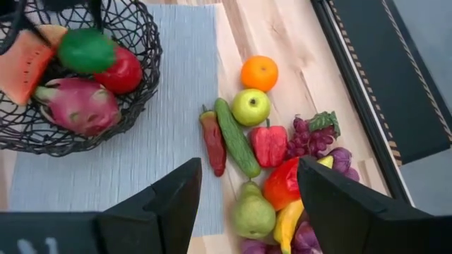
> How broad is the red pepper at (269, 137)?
63 millimeters
